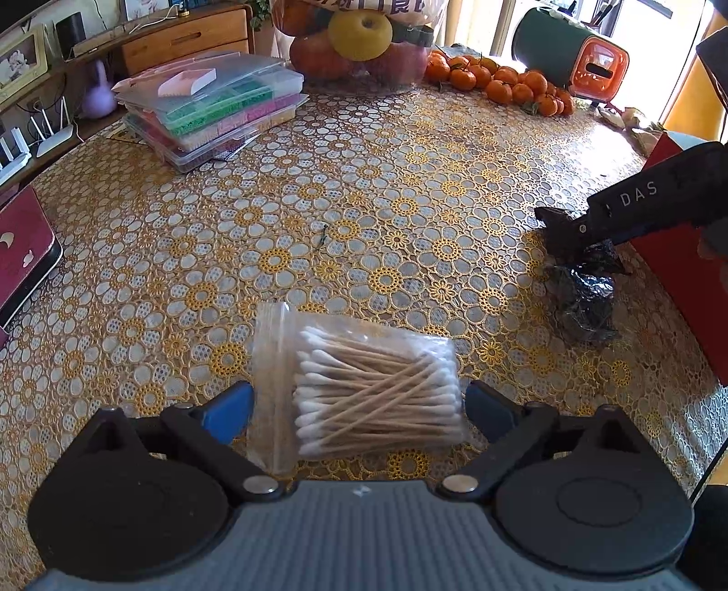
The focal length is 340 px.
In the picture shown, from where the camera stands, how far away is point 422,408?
137 mm

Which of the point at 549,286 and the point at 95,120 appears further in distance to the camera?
the point at 95,120

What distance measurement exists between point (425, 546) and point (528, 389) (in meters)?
0.15

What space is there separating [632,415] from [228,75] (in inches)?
16.56

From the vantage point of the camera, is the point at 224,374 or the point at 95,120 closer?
the point at 224,374

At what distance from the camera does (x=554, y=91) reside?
38.9 cm

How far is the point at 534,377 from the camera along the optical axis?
169mm

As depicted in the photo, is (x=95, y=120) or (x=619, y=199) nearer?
(x=619, y=199)

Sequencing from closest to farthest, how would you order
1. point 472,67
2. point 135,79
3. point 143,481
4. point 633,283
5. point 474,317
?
point 143,481 → point 474,317 → point 633,283 → point 135,79 → point 472,67

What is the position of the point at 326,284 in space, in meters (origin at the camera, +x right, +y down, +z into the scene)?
(-0.020, -0.010, 0.193)

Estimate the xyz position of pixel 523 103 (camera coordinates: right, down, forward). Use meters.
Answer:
(0.220, -0.269, 0.365)

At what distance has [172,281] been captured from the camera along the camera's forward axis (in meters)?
0.19

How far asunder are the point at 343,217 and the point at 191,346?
0.13 m

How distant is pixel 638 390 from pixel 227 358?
0.26 m

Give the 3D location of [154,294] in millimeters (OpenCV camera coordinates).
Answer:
(-127, -5, 182)

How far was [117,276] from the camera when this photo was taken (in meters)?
0.19

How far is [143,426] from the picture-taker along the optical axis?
0.259 ft

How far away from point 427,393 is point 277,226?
0.470ft

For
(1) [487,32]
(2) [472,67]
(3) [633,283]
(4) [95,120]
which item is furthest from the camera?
(1) [487,32]

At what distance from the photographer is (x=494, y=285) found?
0.20 metres

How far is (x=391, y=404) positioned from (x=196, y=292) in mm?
129

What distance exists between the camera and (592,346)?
182 millimetres

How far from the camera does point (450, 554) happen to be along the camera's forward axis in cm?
4.2
